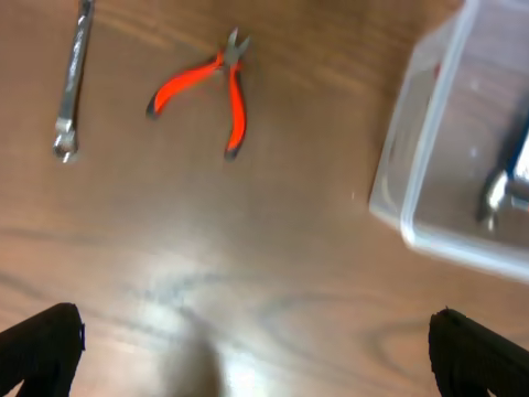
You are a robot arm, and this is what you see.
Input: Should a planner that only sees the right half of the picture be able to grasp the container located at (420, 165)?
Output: Yes
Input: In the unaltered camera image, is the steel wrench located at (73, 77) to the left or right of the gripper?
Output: Left
